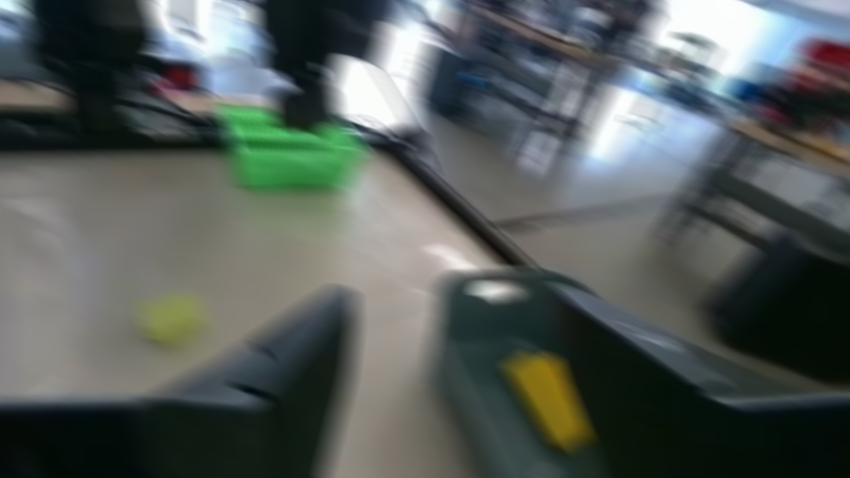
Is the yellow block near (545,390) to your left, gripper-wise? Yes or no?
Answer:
No
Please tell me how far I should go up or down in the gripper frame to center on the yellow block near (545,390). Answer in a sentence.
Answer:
In the gripper's frame, the yellow block near (545,390) sits relative to its pointing line, up or down, at 17.9 centimetres down.
